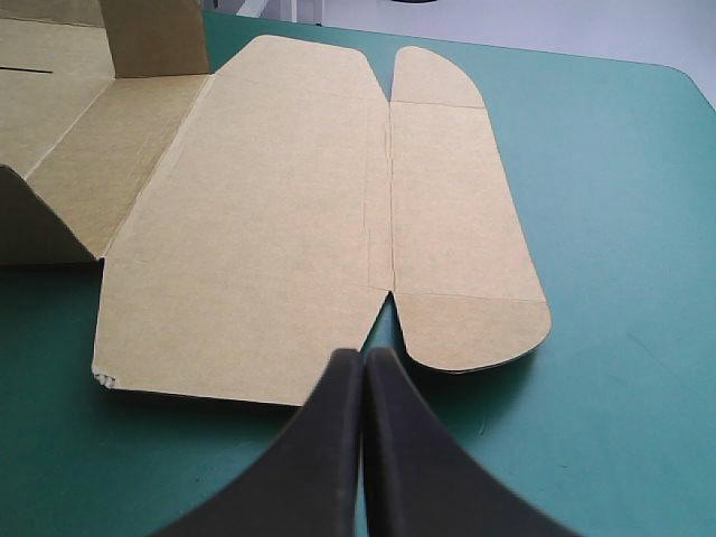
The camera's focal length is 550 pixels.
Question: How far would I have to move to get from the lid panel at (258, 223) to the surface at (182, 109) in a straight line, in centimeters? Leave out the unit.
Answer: 17

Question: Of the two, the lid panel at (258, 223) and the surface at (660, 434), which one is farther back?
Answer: lid panel at (258, 223)

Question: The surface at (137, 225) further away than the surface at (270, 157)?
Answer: No

